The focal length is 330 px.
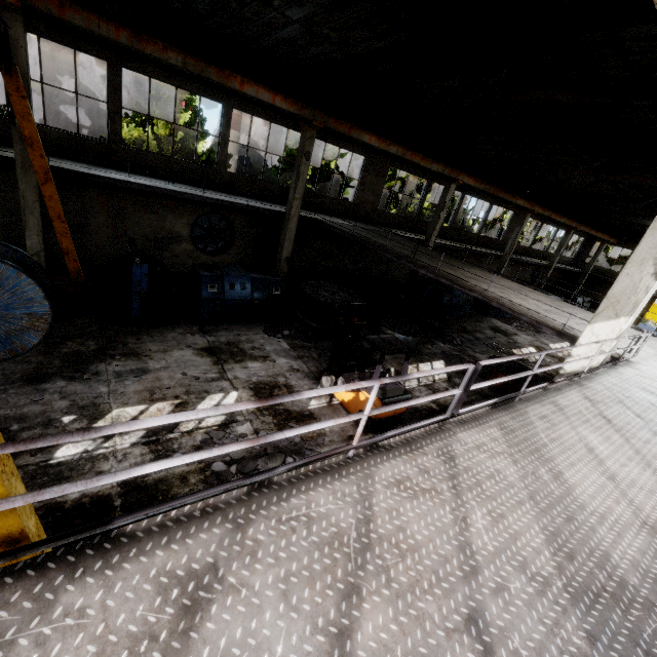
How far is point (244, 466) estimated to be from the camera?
22.2ft

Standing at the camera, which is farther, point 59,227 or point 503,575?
point 59,227

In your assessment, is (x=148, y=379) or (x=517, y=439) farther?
(x=148, y=379)

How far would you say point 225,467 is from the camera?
680 centimetres

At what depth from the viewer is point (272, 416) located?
8578mm

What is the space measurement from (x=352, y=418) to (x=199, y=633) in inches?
48.6

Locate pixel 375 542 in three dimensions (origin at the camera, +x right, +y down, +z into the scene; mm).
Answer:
(262, 1202, 1845)

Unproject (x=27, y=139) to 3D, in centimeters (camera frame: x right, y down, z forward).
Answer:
(-775, -487, 845)

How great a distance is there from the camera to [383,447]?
8.42 feet

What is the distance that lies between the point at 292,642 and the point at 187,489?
18.7 feet

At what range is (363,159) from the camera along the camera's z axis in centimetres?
1891

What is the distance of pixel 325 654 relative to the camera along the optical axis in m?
1.35

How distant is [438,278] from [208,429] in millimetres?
8119

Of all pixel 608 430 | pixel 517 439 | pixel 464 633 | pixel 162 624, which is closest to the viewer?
pixel 162 624

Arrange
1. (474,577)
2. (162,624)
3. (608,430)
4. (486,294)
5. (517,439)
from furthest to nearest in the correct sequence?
(486,294) > (608,430) > (517,439) > (474,577) > (162,624)

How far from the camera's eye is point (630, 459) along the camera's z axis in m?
3.35

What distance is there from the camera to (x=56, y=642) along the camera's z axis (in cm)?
119

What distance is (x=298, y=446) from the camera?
7.86 metres

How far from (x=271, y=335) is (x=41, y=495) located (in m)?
11.5

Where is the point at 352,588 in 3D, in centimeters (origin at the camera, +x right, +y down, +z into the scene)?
(12, 127, 160)

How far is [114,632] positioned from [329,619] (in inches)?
33.7

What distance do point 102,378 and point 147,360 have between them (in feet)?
4.10

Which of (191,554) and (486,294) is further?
(486,294)
